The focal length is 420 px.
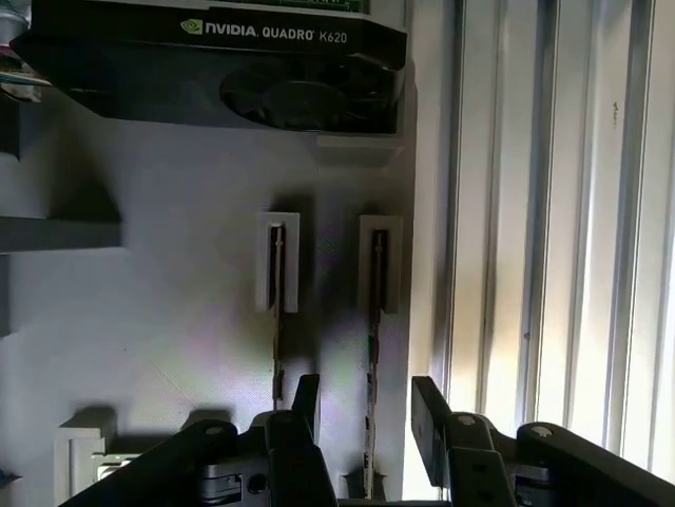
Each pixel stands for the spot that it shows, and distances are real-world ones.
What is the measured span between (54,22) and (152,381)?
0.421 ft

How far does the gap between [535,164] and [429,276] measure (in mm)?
64

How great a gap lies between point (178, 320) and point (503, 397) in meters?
0.141

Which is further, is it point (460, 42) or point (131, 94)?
point (460, 42)

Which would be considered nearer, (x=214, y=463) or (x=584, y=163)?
(x=214, y=463)

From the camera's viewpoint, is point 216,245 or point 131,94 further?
point 216,245

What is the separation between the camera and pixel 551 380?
18.1cm

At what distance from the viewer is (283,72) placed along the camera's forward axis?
101 mm

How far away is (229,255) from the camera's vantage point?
0.164 meters

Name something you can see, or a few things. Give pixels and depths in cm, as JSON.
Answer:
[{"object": "graphics card", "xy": [212, 54], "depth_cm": 9.3}, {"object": "ram", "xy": [373, 338], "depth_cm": 16.1}, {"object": "grey holder", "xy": [263, 273], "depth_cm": 14.6}]

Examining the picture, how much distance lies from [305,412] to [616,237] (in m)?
0.152

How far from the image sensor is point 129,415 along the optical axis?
0.168 metres

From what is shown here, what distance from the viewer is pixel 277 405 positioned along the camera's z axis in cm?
16.9

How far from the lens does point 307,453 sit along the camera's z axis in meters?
0.091

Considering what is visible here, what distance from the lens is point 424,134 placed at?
0.170 metres

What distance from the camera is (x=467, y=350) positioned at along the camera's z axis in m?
0.178

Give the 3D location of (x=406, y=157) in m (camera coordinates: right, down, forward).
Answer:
(0.027, -0.040, 0.167)

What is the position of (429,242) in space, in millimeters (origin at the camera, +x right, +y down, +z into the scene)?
(38, -6, 173)
